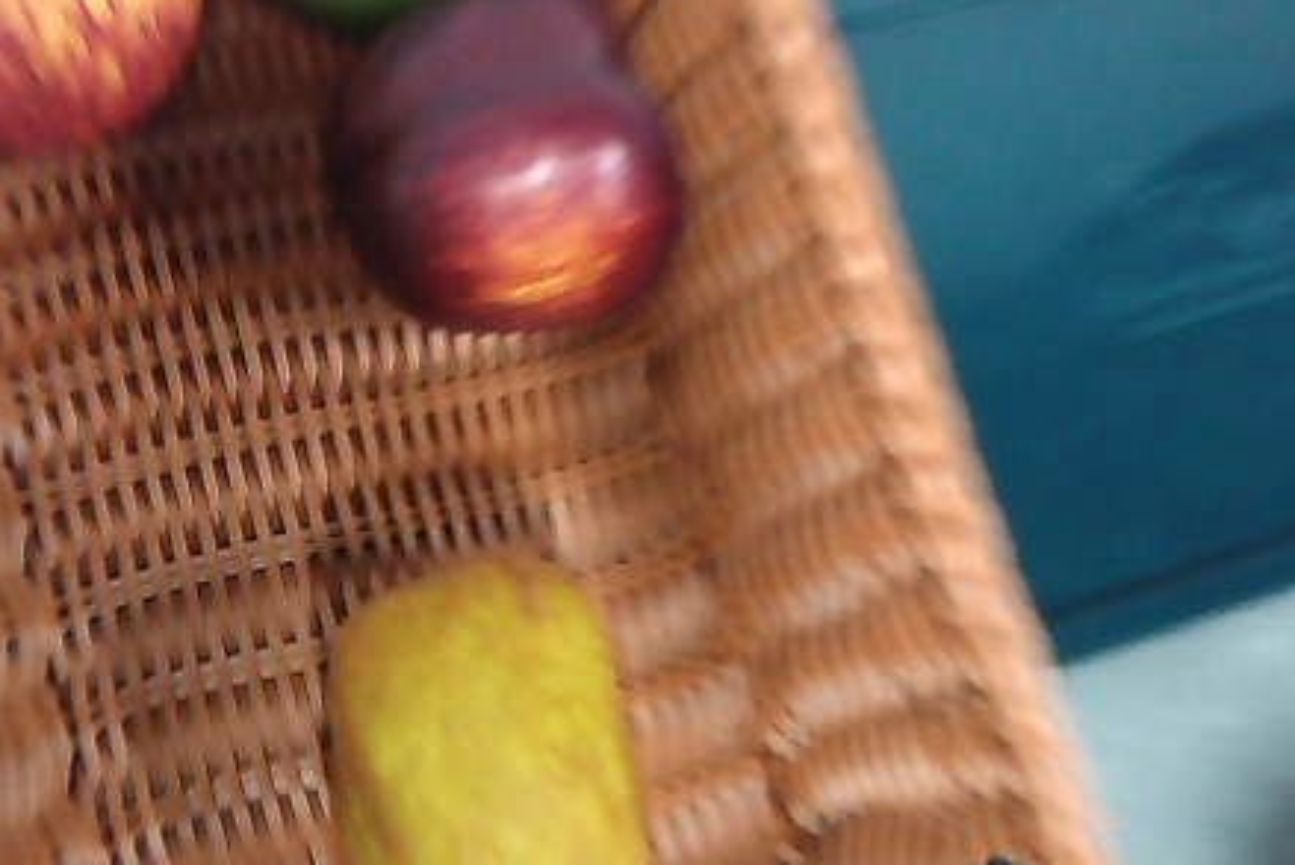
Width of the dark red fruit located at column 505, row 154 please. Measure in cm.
6.1 cm
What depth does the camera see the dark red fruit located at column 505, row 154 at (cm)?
22.6 cm
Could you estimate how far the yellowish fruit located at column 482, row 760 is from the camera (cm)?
21.0 cm
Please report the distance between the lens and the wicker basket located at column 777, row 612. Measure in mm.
260 mm
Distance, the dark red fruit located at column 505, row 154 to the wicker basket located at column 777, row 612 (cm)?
9.9 cm
